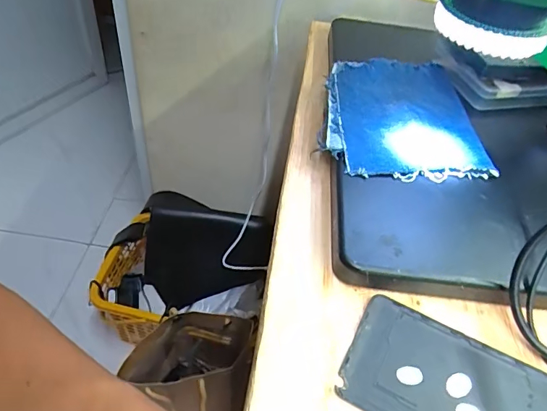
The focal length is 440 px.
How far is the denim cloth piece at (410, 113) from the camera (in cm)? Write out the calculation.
Opposite edges: (320, 146), (484, 146)
Real size ≈ 14.9 cm
Apparent size = 484 - 320 = 164 px
Distance from the camera = focal length * real size / apparent size = 440 * 14.9 / 164 = 40.0 cm
